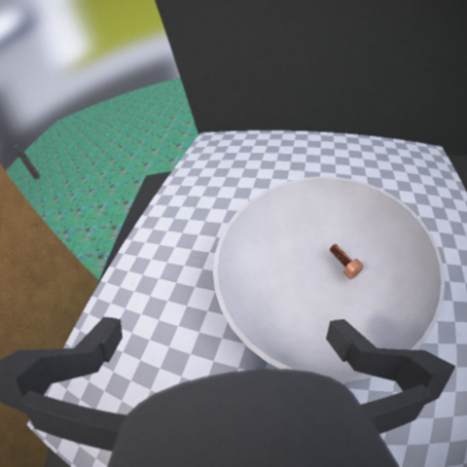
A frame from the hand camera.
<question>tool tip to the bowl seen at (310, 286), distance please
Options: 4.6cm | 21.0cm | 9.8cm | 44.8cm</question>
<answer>9.8cm</answer>
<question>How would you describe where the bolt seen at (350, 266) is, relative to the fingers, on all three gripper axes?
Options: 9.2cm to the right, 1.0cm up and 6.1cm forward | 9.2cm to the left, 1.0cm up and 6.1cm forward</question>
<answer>9.2cm to the right, 1.0cm up and 6.1cm forward</answer>
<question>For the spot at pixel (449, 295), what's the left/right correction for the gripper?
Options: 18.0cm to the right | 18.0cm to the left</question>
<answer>18.0cm to the right</answer>
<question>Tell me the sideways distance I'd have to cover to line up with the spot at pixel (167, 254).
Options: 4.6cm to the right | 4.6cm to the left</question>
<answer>4.6cm to the left</answer>
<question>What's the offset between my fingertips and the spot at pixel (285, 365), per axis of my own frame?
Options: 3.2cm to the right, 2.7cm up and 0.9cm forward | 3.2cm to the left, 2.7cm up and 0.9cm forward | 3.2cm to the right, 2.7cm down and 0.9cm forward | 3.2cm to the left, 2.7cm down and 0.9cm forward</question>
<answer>3.2cm to the right, 2.7cm down and 0.9cm forward</answer>
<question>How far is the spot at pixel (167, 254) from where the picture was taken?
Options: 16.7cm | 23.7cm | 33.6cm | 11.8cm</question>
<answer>23.7cm</answer>
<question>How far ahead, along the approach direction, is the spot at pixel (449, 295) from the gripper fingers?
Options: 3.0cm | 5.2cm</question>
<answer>3.0cm</answer>
